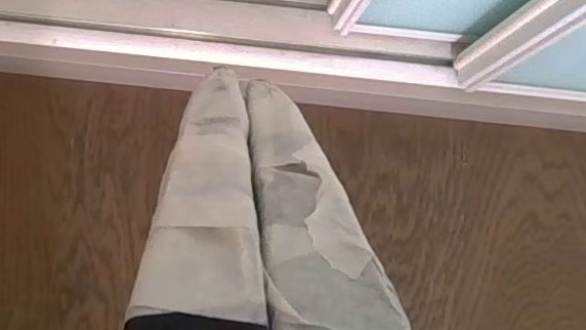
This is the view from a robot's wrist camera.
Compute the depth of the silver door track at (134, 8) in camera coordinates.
0.561 metres
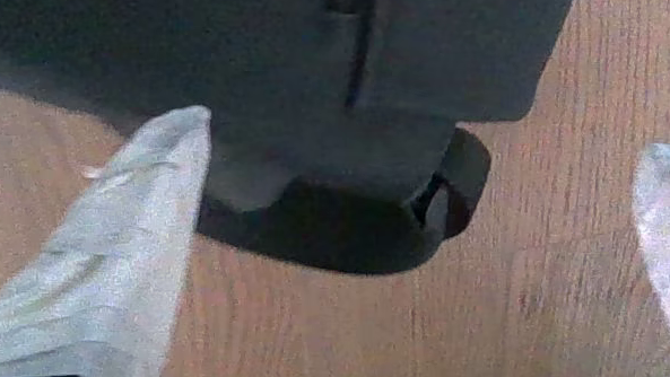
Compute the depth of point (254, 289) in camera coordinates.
0.422 metres
